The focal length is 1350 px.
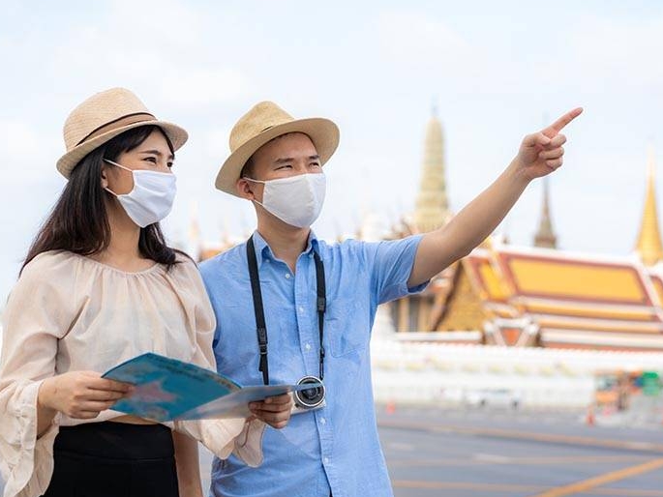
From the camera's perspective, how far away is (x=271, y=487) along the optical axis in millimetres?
3196

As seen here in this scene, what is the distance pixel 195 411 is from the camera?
9.25 ft

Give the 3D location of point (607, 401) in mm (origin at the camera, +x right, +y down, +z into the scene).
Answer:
(9407, 5231, 45633)

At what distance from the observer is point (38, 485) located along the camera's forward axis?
2.86 meters

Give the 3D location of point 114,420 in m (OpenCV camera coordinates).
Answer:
(-0.47, 0.37, 2.93)

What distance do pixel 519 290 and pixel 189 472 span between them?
5391 centimetres

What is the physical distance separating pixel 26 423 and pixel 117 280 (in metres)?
0.38

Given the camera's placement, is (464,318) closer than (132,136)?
No

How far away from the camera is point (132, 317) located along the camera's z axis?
9.77 feet

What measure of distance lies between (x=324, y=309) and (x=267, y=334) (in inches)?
6.3

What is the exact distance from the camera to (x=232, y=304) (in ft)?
10.9

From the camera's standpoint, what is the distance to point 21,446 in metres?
2.87

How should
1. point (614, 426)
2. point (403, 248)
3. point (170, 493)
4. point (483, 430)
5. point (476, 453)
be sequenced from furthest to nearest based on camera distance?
point (614, 426), point (483, 430), point (476, 453), point (403, 248), point (170, 493)

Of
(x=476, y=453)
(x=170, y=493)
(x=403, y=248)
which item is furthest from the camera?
(x=476, y=453)

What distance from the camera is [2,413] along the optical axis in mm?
2915

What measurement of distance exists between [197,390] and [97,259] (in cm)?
55

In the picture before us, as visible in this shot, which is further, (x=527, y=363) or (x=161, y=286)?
(x=527, y=363)

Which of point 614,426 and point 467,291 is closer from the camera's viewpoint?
point 614,426

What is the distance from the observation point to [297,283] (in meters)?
3.38

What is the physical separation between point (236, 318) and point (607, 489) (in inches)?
386

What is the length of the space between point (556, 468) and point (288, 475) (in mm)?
12346

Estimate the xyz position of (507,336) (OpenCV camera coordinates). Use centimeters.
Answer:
(742, 373, 5656)

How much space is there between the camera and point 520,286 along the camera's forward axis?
5662cm
